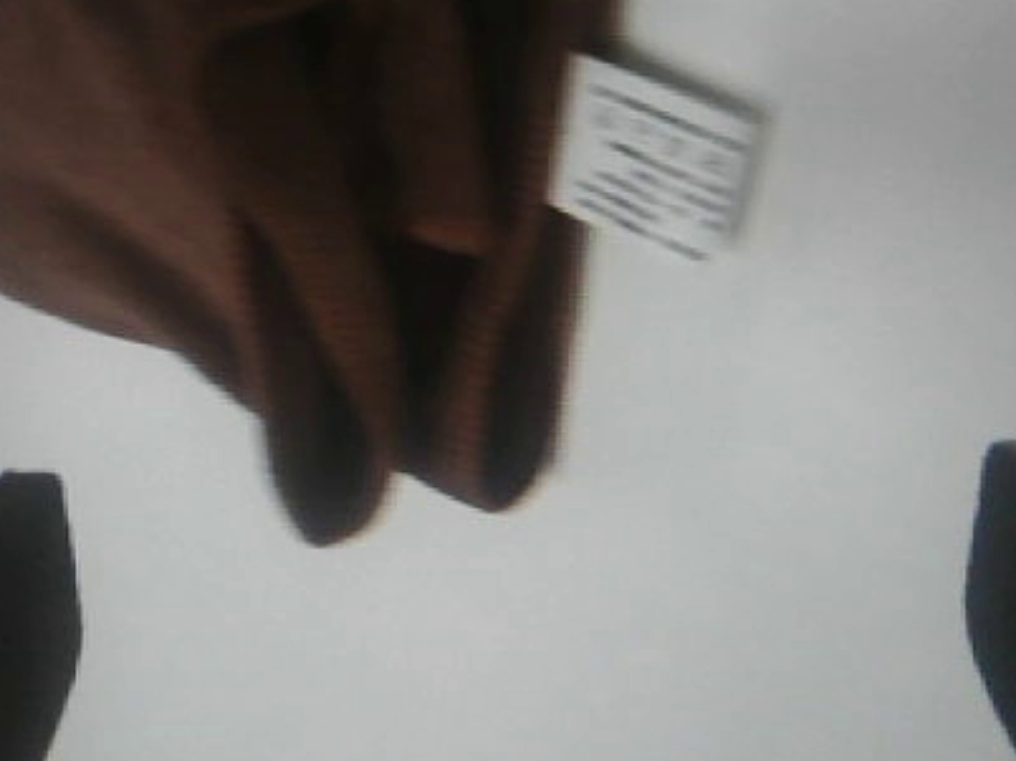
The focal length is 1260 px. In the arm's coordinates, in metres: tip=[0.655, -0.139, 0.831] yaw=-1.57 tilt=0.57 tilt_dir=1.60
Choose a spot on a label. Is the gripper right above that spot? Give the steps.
Label: pixel (655, 158)
Where the gripper would land: (789, 273)
Gap right in the image ≈ -0.017 m
Gap up in the image ≈ 0.017 m
Image right, in the arm's axes = (cos(yaw), sin(yaw)) = (cos(-1.57), sin(-1.57)) = (0.001, -1.000)
Image up, in the arm's axes = (-sin(yaw), cos(yaw)) = (1.000, 0.001)
Move = gap right × image right + gap up × image up = -0.017 × (0.001, -1.000) + 0.017 × (1.000, 0.001) = (0.017, 0.017) m
Goal = tip + move = (0.655, -0.139) + (0.017, 0.017) = (0.672, -0.122) m
Length of the move = √(0.017² + 0.017²) = 0.024 m
Lined up (within 0.02 m)? 0.024 ≥ 0.02, so no
